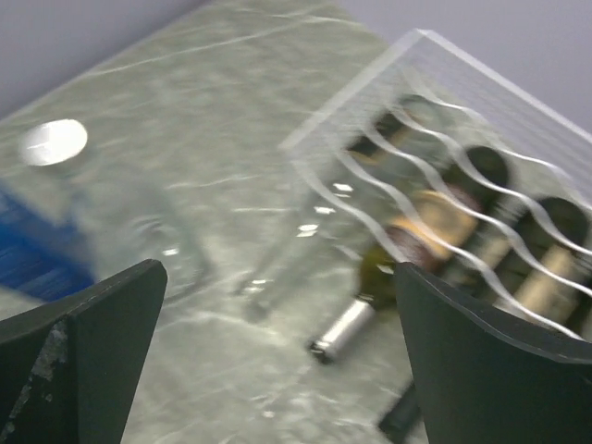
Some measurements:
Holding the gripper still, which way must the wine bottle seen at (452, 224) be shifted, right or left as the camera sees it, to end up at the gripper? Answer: left
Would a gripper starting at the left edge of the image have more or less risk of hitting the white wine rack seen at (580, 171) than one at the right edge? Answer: less
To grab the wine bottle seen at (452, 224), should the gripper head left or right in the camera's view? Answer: right
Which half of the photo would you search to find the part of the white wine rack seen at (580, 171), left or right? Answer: right
